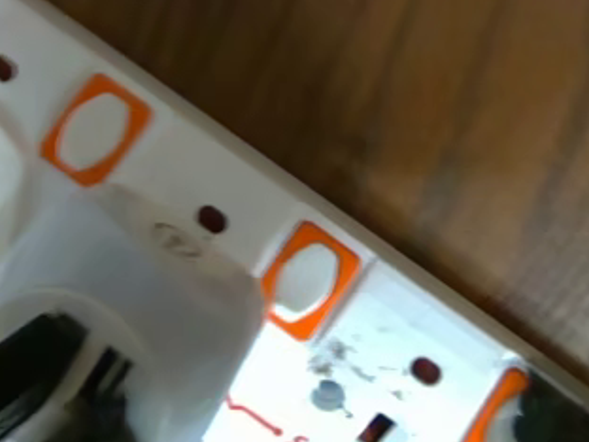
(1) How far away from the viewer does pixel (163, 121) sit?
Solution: 5.2 in.
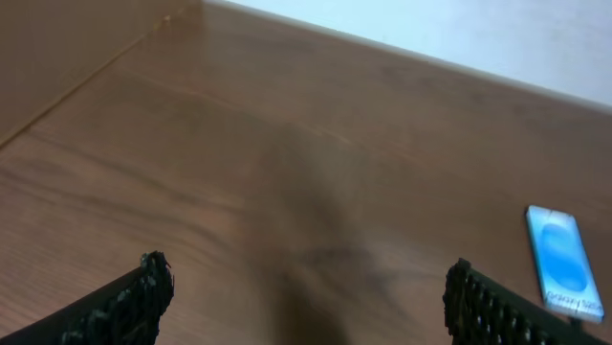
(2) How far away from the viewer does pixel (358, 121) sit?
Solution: 23.0 in.
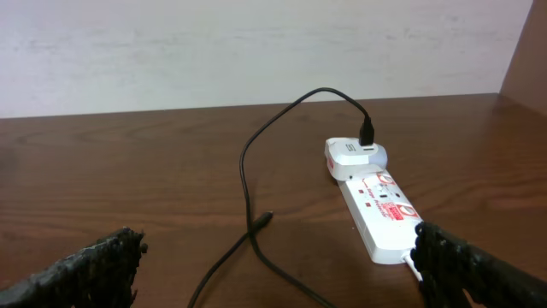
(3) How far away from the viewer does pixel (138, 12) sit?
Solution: 19.6 in.
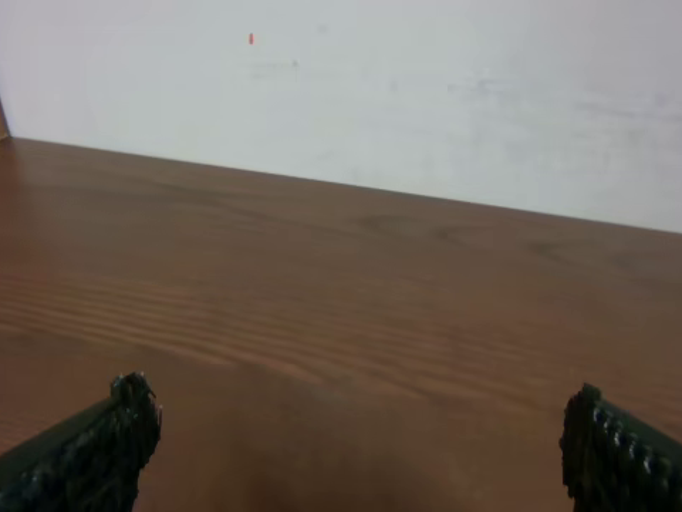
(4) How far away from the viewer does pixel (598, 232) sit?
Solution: 22.0 in.
